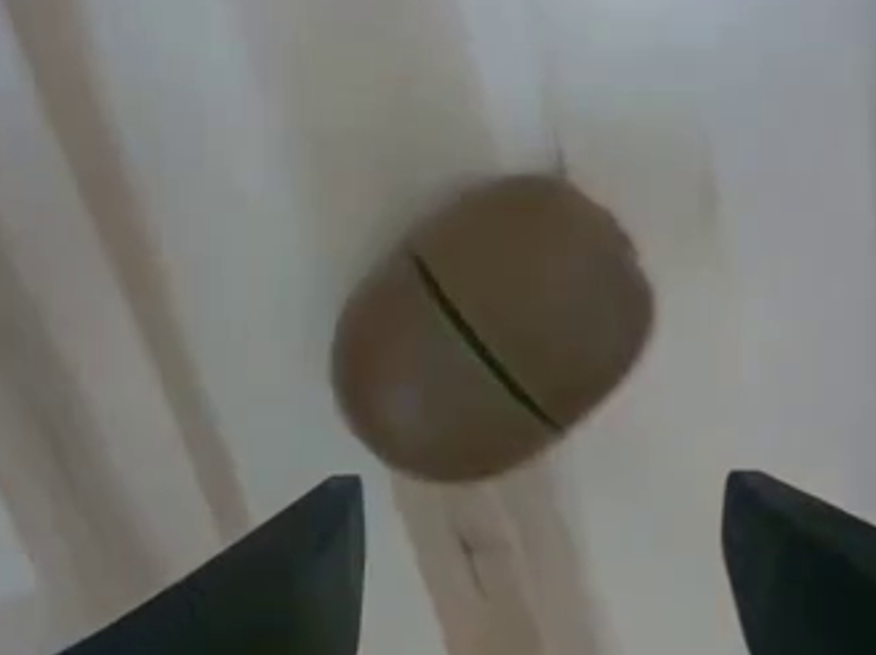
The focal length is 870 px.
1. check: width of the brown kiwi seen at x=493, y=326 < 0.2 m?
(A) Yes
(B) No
A
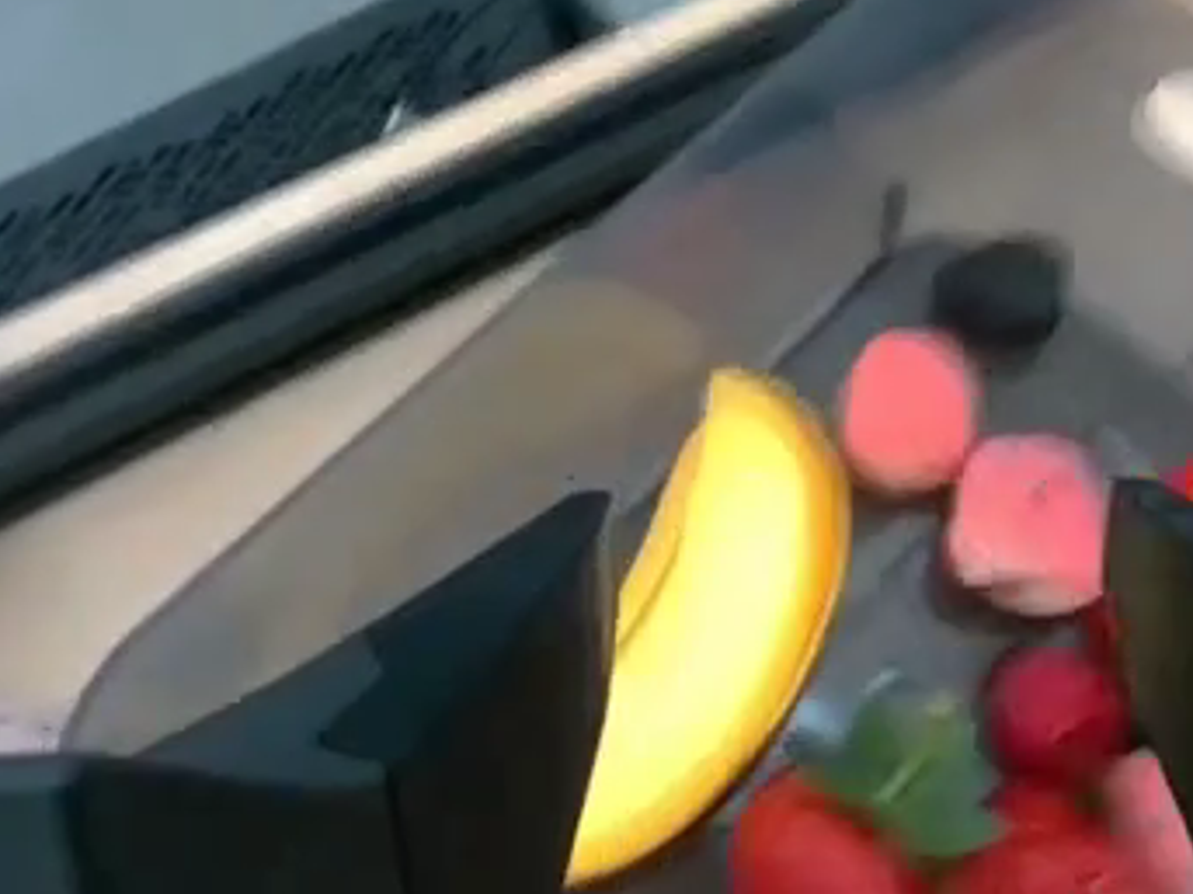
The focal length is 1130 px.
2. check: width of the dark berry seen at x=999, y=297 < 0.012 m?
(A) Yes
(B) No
B
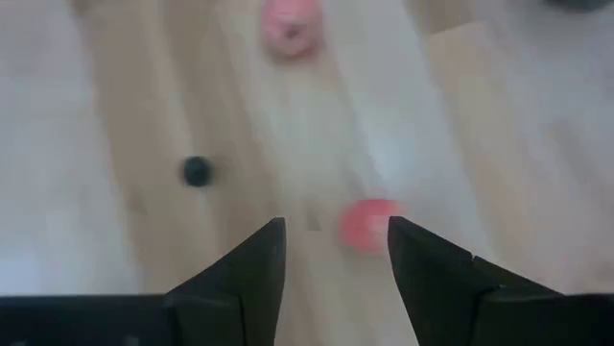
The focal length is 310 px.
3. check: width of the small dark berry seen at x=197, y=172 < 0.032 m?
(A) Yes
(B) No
A
